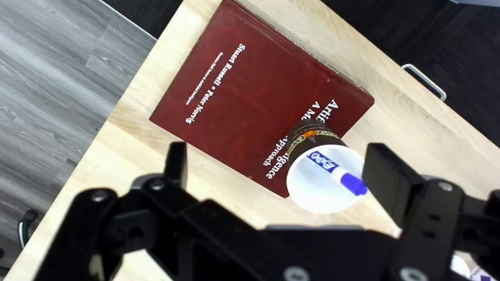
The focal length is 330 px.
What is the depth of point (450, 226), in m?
0.088
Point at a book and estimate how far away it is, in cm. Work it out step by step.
Location: (260, 97)
Endpoints: (223, 163), (300, 47)
Size in the image = sqrt((300 - 223)^2 + (163 - 47)^2) = 139 px
Actual size: about 19.5 cm
Depth = focal length * actual size / size in the image = 330 * 19.5 / 139 = 46.3 cm
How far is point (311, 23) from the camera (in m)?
0.439
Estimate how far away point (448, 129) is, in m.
0.488
